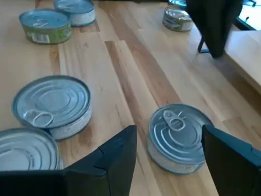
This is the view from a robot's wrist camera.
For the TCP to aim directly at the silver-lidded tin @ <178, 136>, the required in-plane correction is 2 cm right and 6 cm down.
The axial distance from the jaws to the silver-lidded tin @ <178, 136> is 9 cm.
